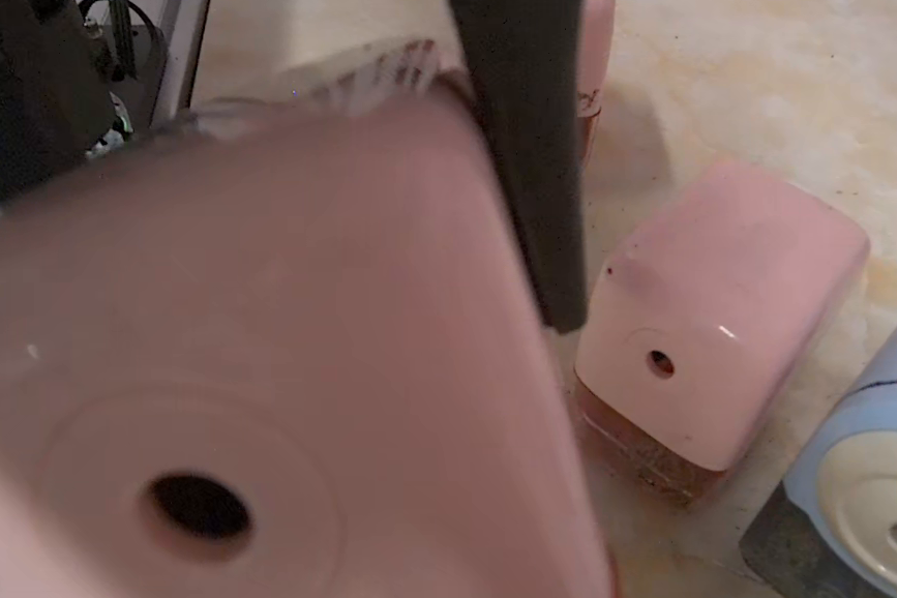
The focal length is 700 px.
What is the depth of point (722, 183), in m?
0.203
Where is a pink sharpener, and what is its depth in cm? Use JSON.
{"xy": [721, 288], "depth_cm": 18.0}
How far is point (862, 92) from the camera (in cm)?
38.9
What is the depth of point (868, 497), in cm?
15.9
